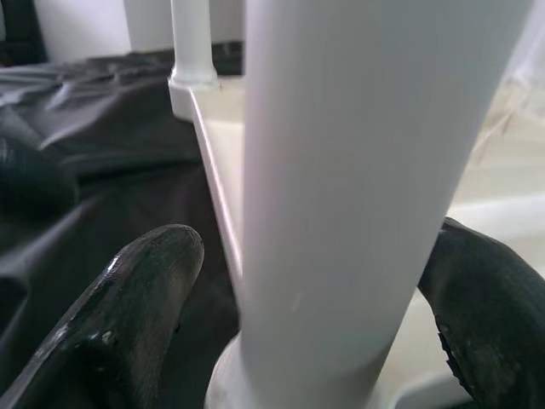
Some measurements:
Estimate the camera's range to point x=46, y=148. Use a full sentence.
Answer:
In camera coordinates, point x=46, y=148 has a depth of 27.9 cm.
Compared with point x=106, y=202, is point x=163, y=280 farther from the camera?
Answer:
no
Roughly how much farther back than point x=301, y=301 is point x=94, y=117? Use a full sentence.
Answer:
How much farther point x=94, y=117 is than point x=301, y=301 from the camera: 28.4 cm.
